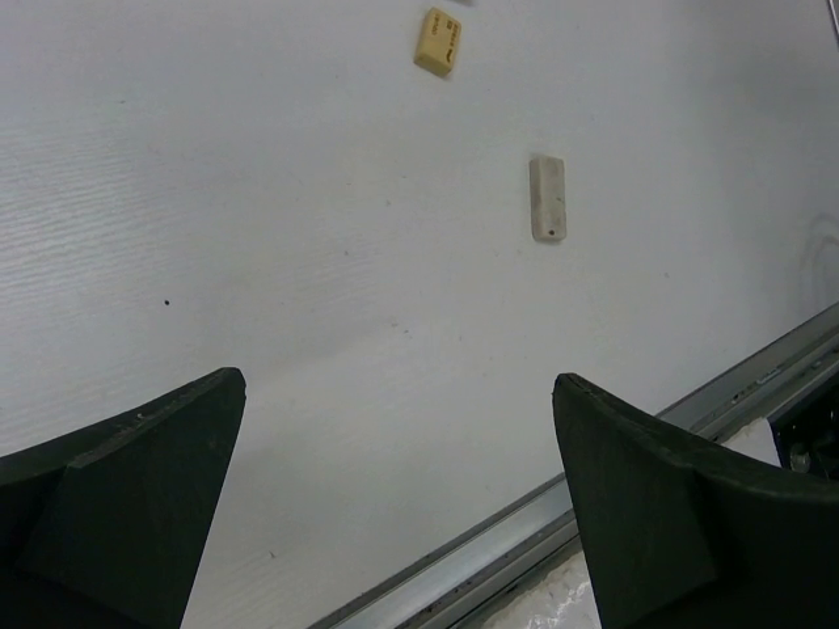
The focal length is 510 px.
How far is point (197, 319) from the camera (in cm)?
24.0
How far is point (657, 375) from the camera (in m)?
0.378
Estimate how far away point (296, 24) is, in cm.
27.3
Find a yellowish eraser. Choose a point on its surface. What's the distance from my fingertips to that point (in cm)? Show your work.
Where the fingertips would meet: pixel (395, 381), depth ≈ 14.9 cm
Yellowish eraser: pixel (438, 45), depth ≈ 30.1 cm
Ahead = object depth − fingertip depth = 30.1 − 14.9 = 15.2 cm
Right of the fingertips ≈ 2.0 cm
Down from the fingertips ≈ -18.1 cm
Total distance = √(ahead² + right² + down²) = √(15.2² + 2.0² + (-18.1)²) = 23.7 cm
